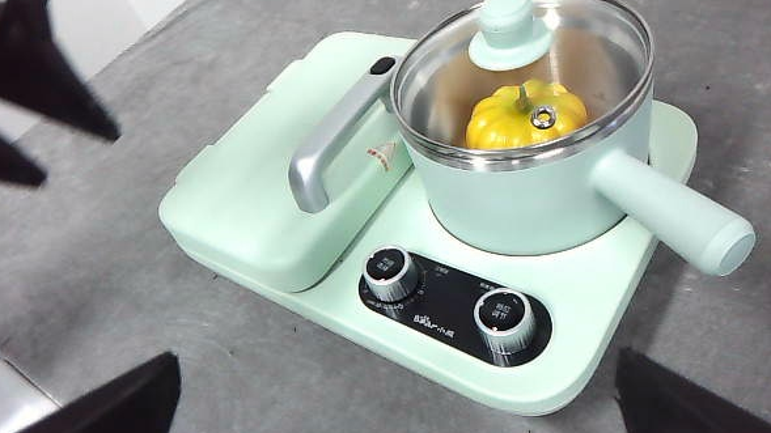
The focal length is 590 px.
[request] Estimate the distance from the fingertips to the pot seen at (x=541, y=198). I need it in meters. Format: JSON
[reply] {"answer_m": 0.234}
